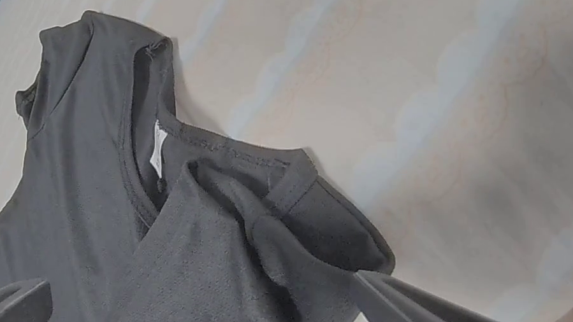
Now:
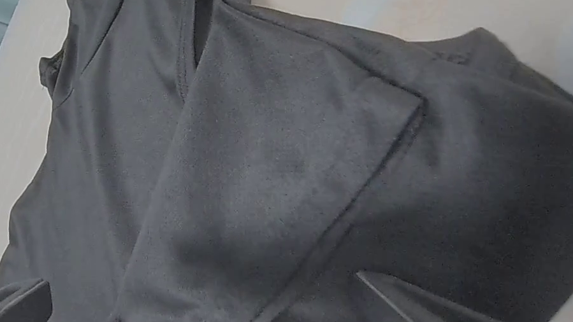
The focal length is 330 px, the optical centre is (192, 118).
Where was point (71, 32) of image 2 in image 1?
[43, 67]
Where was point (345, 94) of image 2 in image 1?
[214, 182]
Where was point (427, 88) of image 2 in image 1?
[263, 185]
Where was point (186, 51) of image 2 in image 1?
[126, 123]
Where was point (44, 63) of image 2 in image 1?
[20, 95]
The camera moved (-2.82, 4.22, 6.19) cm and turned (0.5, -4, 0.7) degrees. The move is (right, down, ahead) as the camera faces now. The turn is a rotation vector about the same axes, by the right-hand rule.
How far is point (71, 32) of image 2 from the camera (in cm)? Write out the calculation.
In image 1: (43, 67)
Lens distortion: too large to triangulate
Depth by eye ≈ 37.7 cm
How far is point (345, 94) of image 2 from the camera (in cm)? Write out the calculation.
In image 1: (214, 182)
Lens distortion: too large to triangulate
Depth by eye ≈ 10.5 cm
